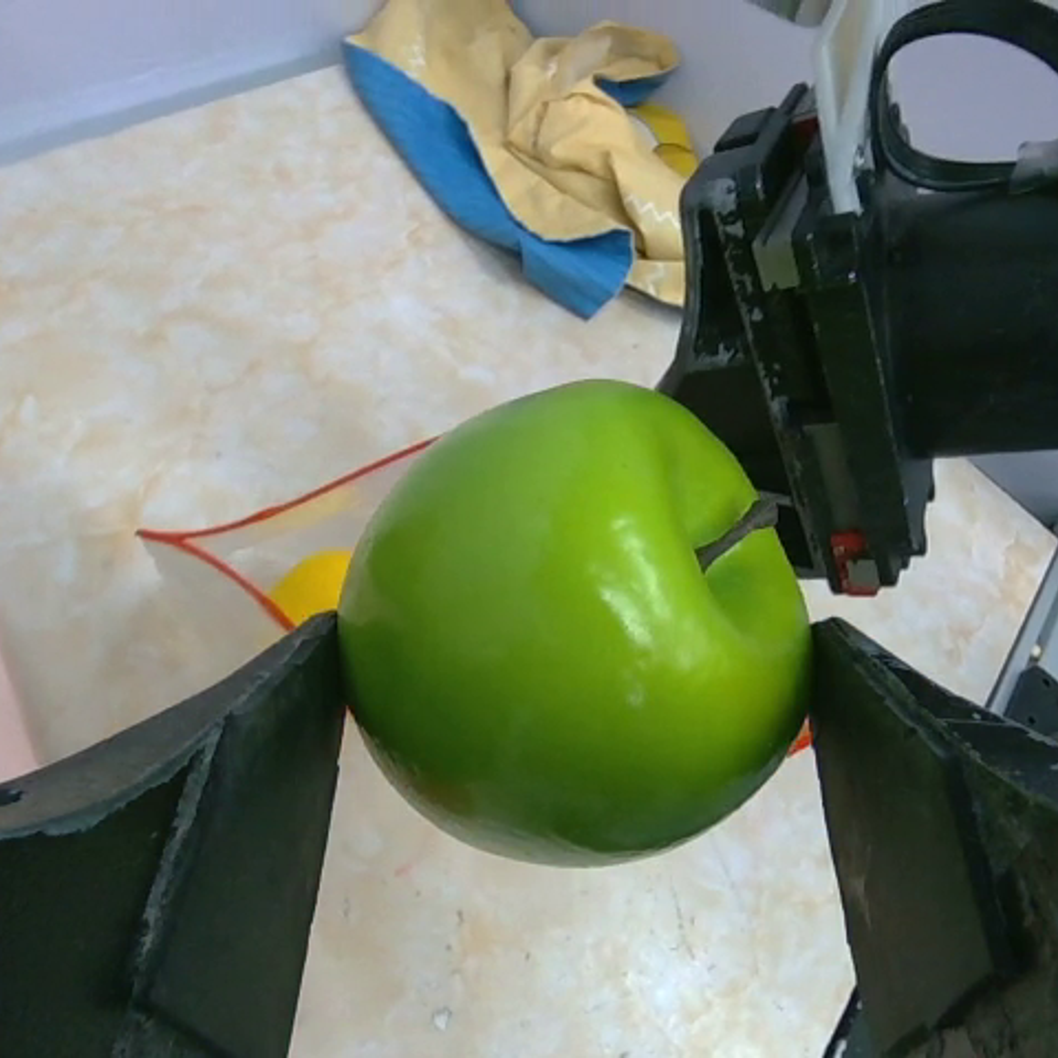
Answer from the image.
The real width of the glossy green apple located at (x=578, y=618) is roughly 70 mm.
The range from the camera to the glossy green apple located at (x=578, y=618) is 109 mm.
